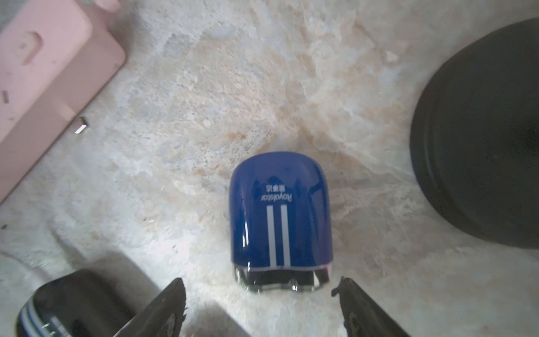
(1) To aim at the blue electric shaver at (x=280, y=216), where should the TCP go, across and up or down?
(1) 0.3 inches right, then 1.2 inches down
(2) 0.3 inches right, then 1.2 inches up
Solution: 2
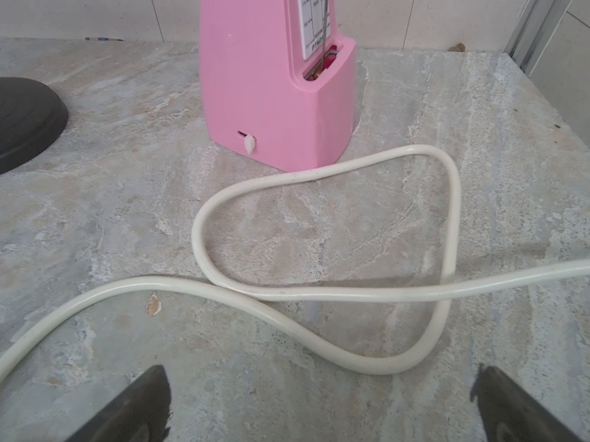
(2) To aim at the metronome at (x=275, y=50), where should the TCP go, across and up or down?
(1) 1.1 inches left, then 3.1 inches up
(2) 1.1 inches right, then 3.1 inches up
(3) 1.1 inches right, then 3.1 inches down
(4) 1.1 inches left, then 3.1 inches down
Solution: 1
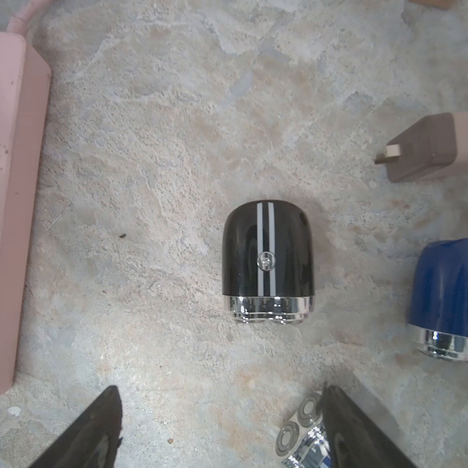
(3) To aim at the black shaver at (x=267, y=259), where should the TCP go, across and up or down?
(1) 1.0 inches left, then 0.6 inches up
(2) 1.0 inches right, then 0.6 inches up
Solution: 2
